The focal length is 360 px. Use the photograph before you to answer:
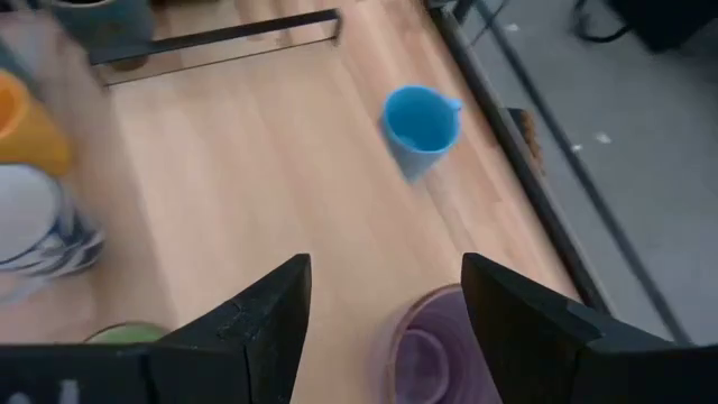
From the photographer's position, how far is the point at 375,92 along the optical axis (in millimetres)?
519

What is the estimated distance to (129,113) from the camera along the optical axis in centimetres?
28.5

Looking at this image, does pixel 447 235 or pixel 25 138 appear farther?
pixel 447 235

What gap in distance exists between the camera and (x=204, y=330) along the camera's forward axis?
0.061 metres

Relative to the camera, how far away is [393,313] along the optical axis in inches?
10.63

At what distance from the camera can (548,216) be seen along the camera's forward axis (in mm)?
485

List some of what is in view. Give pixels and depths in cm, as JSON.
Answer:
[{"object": "purple ribbed mug", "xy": [440, 349], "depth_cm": 25.6}]

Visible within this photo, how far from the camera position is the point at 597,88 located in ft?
6.075

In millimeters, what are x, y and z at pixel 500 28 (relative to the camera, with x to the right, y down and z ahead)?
(751, -914, 1883)

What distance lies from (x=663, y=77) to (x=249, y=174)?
8.310ft

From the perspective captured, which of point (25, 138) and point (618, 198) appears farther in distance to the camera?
point (618, 198)

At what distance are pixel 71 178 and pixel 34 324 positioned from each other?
0.154 meters

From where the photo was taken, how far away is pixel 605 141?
68.15 inches

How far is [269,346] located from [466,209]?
0.443m

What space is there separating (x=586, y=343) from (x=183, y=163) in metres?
0.283

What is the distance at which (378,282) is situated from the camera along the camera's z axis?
0.907ft

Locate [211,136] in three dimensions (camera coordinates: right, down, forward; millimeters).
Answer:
(-116, -54, 291)

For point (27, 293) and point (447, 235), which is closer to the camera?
point (27, 293)
